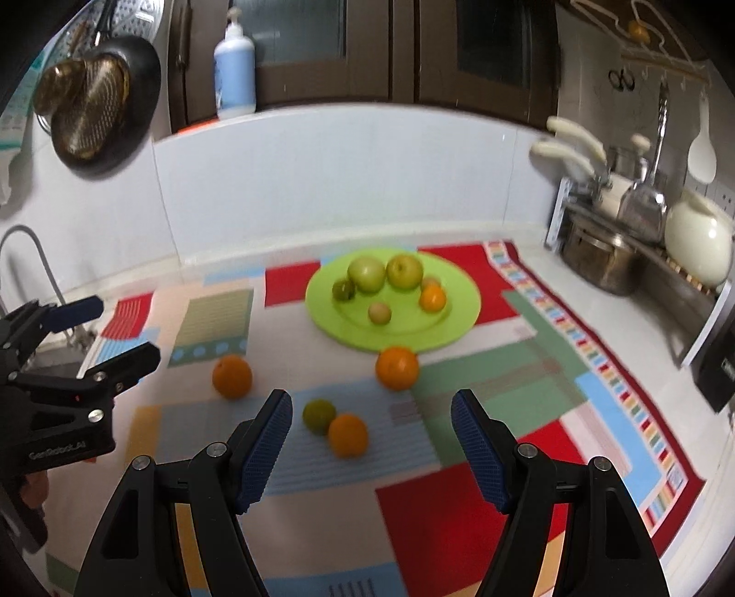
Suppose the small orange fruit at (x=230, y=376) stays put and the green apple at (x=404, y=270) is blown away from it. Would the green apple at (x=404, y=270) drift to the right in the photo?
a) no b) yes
b)
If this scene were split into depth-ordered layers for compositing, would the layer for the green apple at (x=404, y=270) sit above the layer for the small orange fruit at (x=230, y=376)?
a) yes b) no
b)
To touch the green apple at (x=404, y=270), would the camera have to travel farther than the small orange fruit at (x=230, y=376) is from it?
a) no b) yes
b)
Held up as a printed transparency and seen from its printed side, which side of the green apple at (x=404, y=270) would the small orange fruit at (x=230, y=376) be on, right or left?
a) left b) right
a)
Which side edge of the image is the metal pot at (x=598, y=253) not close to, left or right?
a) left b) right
a)
